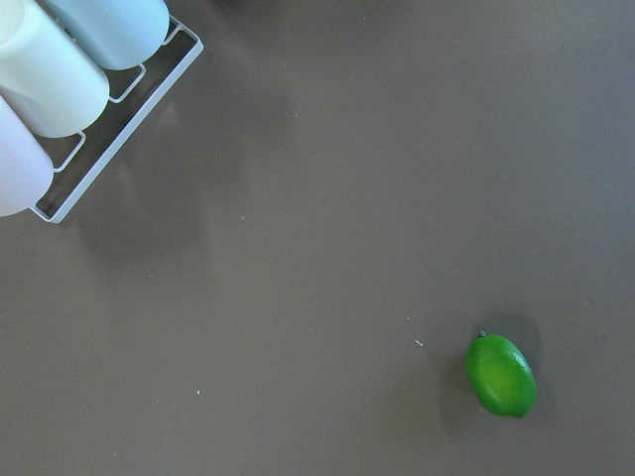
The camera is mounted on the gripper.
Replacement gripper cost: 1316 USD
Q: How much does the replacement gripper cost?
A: The replacement gripper costs 1316 USD.
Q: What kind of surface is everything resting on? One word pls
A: Table
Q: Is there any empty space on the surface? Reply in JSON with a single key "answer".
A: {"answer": "yes"}
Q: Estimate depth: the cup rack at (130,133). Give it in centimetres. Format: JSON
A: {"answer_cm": 44.6}
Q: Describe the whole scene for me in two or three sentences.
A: A green, lime-like fruit sits by itself toward the lower right of a plain grey-brown surface. In the upper left corner, a pale rack holds three pastel cups, partly cut off by the frame. A few tiny light specks are scattered over the otherwise empty surface.
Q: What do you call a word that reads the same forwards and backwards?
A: A palindrome
